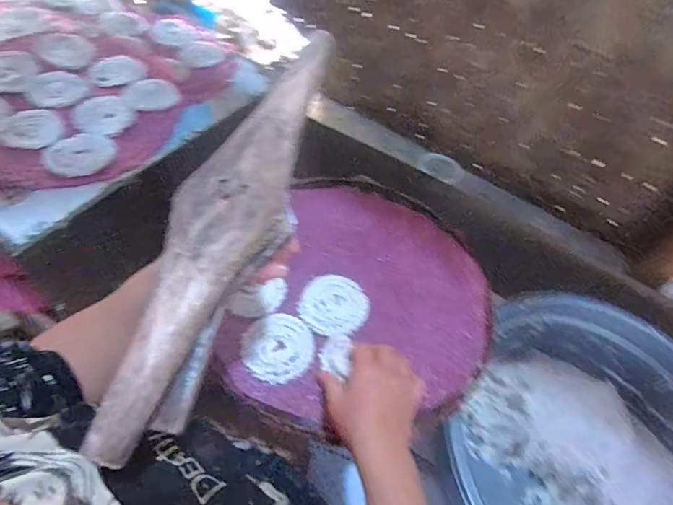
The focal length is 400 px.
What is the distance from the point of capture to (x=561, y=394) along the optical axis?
613 mm

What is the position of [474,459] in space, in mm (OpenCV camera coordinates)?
(210, 316, 615)

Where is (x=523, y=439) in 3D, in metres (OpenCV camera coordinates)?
(0.275, 0.275, 0.593)

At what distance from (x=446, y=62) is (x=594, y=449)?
2.254ft

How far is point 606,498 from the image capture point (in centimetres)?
53.3

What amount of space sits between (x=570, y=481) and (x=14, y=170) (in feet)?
2.845

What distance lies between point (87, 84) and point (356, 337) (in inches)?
23.12

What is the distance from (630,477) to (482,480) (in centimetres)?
19.2

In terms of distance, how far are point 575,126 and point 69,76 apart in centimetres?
83.8

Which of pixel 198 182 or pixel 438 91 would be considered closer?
pixel 198 182

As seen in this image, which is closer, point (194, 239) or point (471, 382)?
point (194, 239)

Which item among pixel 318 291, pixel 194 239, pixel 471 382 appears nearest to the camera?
pixel 194 239

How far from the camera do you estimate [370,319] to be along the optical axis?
0.501m

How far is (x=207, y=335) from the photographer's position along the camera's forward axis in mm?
245

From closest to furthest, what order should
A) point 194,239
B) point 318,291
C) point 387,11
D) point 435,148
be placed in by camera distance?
point 194,239 < point 318,291 < point 387,11 < point 435,148

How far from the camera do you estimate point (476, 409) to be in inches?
25.60

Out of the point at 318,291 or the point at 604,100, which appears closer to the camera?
the point at 318,291

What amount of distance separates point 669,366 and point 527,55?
52.9 centimetres

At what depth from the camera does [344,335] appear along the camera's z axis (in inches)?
18.96

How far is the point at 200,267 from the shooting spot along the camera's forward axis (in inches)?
9.26

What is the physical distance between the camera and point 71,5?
2.682 ft

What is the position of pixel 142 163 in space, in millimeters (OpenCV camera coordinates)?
(-279, -128, 583)

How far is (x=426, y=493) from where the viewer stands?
0.568m
